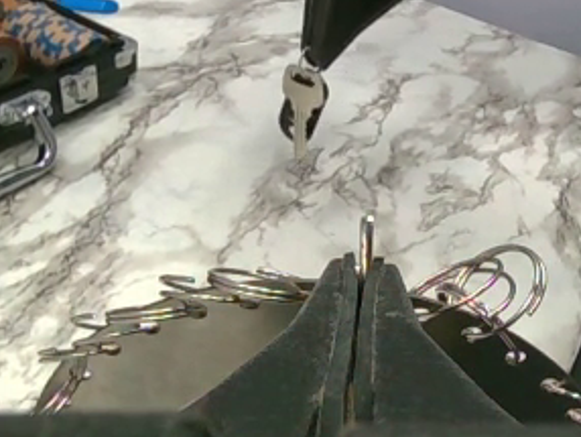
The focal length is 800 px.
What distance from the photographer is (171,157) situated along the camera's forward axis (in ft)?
1.705

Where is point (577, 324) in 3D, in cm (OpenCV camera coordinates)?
(16.3, 6.0, 43.8)

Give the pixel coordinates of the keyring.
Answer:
(486, 287)

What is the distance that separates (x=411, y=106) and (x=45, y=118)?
26.4 centimetres

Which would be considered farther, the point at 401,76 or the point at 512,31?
the point at 512,31

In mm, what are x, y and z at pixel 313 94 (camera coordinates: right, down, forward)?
(13, -63, 405)

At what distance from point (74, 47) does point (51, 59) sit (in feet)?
0.056

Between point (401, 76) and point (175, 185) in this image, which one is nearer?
point (175, 185)

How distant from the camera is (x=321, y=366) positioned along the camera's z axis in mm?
96

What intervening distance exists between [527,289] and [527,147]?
159 mm

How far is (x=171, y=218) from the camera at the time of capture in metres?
0.473

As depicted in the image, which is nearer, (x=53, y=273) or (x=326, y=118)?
(x=53, y=273)

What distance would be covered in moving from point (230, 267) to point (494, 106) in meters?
0.285

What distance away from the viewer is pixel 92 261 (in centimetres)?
44.0

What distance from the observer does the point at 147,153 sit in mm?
521

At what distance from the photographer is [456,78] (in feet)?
2.126

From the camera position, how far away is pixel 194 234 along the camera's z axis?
46.4 cm

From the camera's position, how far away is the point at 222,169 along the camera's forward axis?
0.516 metres
